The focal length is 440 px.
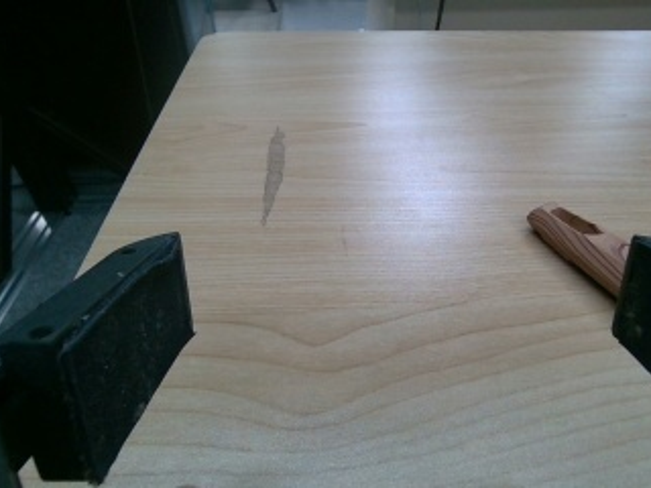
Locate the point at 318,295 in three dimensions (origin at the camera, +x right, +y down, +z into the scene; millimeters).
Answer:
(-2, 20, 168)

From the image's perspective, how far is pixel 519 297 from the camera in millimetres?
163

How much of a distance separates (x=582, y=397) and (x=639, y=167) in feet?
0.530

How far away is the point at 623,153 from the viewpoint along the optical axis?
9.51 inches

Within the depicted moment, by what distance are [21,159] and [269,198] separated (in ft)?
4.030

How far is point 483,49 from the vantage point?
0.374 meters

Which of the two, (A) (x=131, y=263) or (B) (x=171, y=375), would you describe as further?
(B) (x=171, y=375)

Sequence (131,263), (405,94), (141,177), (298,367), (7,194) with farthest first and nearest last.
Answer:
(7,194), (405,94), (141,177), (298,367), (131,263)

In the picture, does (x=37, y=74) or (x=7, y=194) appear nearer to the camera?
(x=7, y=194)

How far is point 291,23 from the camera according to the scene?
271.8cm

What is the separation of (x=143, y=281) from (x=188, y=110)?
23.7 cm

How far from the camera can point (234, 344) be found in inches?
6.02

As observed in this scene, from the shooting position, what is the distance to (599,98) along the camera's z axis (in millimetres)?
297

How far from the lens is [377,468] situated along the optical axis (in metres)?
0.119

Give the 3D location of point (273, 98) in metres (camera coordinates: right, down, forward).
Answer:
(-0.035, -0.098, 0.302)

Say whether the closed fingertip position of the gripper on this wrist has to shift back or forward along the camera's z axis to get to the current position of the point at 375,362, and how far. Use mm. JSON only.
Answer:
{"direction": "forward", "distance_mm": 34}

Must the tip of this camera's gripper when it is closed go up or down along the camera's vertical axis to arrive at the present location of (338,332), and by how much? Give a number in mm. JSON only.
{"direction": "down", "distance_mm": 29}

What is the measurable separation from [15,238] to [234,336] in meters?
1.280

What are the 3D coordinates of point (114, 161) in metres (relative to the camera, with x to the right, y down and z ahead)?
(-0.573, -0.225, 1.247)

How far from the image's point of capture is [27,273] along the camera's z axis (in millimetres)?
1098

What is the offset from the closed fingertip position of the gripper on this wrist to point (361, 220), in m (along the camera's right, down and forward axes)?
(-0.001, -0.013, 0.091)

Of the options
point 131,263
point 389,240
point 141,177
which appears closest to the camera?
point 131,263

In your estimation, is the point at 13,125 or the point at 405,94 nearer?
the point at 405,94

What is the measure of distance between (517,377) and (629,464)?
1.43 inches

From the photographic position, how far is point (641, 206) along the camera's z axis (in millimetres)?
204

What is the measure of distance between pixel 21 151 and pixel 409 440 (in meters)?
1.333

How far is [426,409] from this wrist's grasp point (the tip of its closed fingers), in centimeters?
5.4
